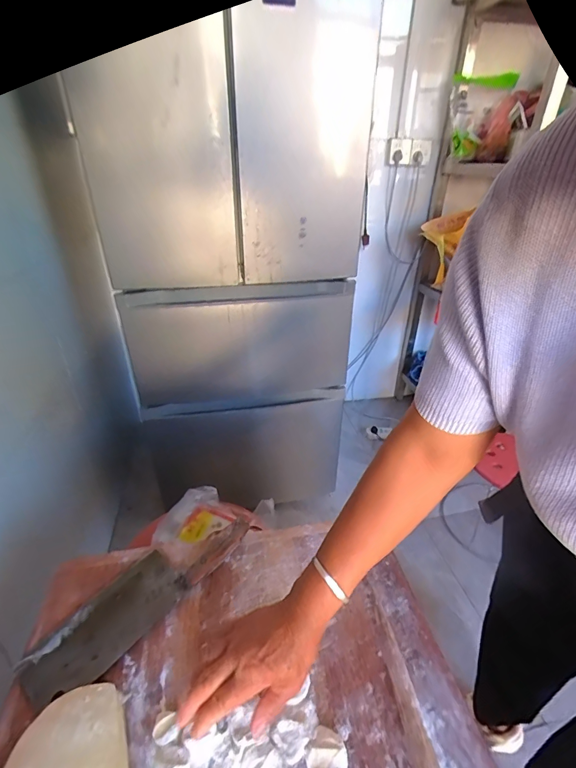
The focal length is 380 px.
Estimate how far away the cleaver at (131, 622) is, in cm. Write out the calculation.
Endpoints: (31, 704), (243, 519)
Actual size ≈ 37.3 cm
Size in pixels = sqrt((243 - 31)^2 + (704 - 519)^2) = 281 px
Distance = focal length * actual size / size in pixels = 380 * 37.3 / 281 = 50.4 cm
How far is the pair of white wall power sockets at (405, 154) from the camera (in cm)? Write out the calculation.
Endpoints: (386, 151), (431, 153)
Actual size ≈ 17.5 cm
Size in pixels = sqrt((431 - 386)^2 + (153 - 151)^2) = 45 px
Distance = focal length * actual size / size in pixels = 380 * 17.5 / 45 = 147.8 cm
